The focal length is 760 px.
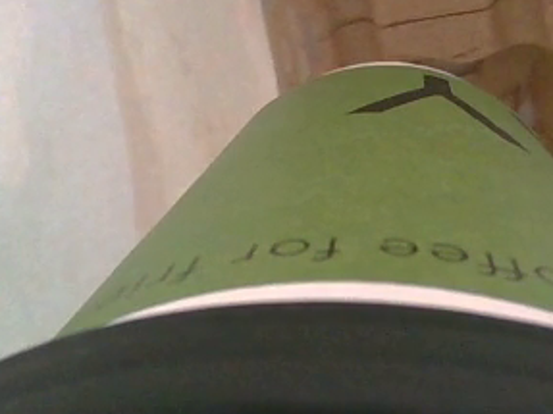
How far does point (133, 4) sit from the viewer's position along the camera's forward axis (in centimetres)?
29.8

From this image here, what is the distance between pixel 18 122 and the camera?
1.077ft

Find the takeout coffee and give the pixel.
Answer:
(384, 216)

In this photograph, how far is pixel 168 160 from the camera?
31.8cm

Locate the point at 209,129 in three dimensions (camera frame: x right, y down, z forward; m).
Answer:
(-0.027, -0.031, 0.309)

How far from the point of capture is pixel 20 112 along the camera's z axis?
326 millimetres

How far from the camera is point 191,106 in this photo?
0.31m

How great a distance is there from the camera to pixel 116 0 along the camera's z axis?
29.9 cm

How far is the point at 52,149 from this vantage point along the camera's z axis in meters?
0.33

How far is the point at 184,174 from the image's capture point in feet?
1.04

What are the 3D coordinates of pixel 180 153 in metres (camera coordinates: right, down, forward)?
(-0.039, -0.022, 0.316)
